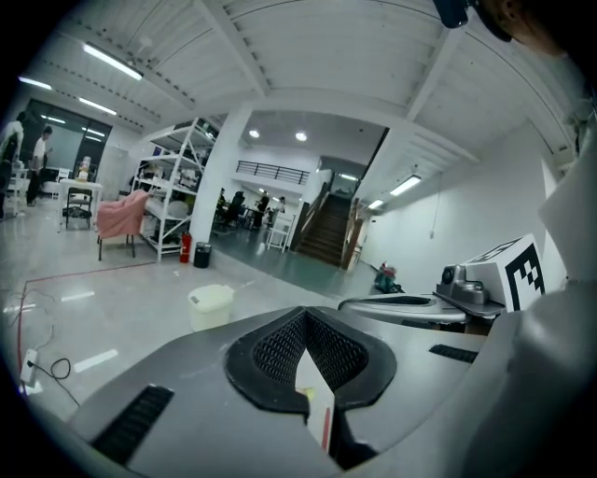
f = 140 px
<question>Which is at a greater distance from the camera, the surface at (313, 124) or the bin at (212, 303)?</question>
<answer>the surface at (313, 124)</answer>
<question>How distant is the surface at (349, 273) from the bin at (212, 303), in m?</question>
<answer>approximately 2.773 m</answer>
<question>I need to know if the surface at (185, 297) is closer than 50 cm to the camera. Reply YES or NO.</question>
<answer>NO</answer>
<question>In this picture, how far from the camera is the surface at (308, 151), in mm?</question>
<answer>approximately 6892 mm</answer>
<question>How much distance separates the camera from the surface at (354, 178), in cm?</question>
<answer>approximately 734.7 cm</answer>
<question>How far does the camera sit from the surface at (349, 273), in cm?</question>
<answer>approximately 297.9 cm</answer>
